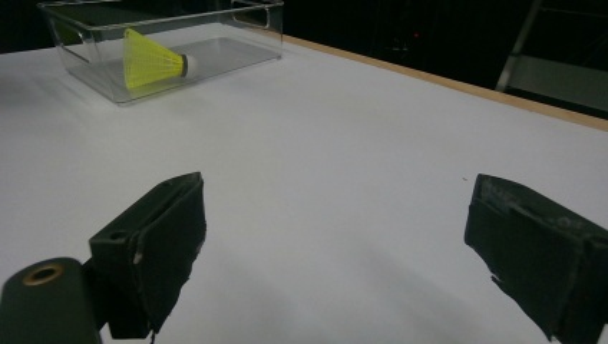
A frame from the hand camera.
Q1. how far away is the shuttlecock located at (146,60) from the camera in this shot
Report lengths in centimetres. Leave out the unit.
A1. 32.7

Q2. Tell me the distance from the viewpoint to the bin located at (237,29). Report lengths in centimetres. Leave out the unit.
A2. 39.2

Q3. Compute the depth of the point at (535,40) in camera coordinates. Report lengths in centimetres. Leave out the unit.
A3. 138.0

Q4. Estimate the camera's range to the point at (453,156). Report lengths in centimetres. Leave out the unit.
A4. 27.3

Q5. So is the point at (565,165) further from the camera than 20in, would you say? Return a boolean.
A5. False

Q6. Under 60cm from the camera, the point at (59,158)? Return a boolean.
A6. True

